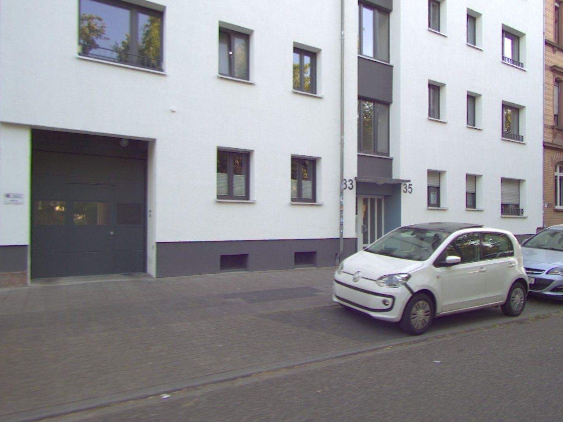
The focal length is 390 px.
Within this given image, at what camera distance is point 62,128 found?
821cm

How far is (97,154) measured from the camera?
932cm

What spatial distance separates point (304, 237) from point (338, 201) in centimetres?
147

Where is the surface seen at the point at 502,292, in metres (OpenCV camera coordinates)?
(3.74, 1.32, 6.48)

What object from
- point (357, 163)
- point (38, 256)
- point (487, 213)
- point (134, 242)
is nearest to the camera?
point (38, 256)

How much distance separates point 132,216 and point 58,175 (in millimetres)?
1764

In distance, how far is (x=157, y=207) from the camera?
29.2 ft

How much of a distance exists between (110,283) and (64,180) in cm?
273

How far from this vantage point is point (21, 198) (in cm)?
773

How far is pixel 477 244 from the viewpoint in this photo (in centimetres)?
624

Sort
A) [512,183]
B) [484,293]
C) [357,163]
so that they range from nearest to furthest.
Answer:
[484,293]
[357,163]
[512,183]

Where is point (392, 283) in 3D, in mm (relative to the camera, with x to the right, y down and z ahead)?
(1552, 979, 5409)

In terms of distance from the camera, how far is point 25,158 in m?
7.93

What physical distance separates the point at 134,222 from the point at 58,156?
214 cm

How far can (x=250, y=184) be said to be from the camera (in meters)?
10.2

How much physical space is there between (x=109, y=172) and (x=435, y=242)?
7434 mm

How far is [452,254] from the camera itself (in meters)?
5.69

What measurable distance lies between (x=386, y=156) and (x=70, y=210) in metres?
9.21

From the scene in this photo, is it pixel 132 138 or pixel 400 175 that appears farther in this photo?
pixel 400 175

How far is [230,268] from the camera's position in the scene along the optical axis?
32.5 feet

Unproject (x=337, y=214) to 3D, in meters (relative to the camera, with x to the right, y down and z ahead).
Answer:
(1.62, 0.12, 11.13)

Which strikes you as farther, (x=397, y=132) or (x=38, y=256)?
(x=397, y=132)

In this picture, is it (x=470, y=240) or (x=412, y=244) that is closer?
(x=470, y=240)
